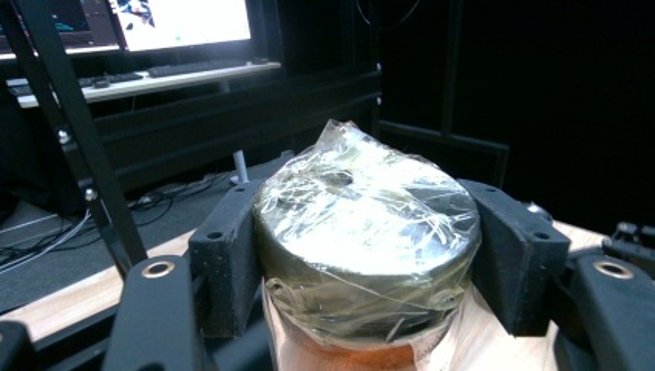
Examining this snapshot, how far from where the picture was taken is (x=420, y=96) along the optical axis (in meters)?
1.27

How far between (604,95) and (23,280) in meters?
2.11

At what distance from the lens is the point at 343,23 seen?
1.36 metres

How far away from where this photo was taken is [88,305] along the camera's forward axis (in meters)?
0.34

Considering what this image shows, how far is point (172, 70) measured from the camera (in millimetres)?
1691

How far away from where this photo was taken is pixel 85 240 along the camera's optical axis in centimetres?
156.7

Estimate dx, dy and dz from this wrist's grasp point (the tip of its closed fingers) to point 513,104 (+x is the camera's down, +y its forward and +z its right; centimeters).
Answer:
(-26.4, 93.2, 57.3)

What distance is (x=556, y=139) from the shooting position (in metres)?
0.99

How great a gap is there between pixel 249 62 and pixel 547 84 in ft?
4.85

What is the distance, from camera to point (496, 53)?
103.7 cm

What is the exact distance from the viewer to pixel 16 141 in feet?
4.71

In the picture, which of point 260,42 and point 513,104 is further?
point 260,42

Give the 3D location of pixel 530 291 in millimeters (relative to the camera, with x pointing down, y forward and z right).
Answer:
(22, 69, 42)

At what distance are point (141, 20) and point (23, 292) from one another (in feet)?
4.42

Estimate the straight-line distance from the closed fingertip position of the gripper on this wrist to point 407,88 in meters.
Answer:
1.29

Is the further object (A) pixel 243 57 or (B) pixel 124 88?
(A) pixel 243 57

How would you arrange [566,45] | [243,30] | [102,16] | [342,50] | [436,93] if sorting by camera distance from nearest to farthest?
[566,45] < [436,93] < [342,50] < [102,16] < [243,30]

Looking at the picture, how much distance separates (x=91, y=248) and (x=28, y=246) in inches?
10.14

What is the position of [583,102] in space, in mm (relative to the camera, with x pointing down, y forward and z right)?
(-229, 912, 701)

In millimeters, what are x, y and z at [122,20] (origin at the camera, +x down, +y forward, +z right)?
(-832, 1674, -1031)

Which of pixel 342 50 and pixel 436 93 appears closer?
pixel 436 93

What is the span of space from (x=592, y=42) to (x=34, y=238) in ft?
7.23

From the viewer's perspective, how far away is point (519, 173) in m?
1.10

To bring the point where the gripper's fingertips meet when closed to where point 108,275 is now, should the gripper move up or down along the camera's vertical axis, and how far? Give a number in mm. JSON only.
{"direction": "down", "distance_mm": 96}

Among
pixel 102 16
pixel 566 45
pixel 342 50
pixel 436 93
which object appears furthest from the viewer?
pixel 102 16

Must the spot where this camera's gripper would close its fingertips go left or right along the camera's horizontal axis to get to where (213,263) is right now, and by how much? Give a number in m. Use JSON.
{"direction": "left", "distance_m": 0.034}

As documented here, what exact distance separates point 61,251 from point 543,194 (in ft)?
6.50
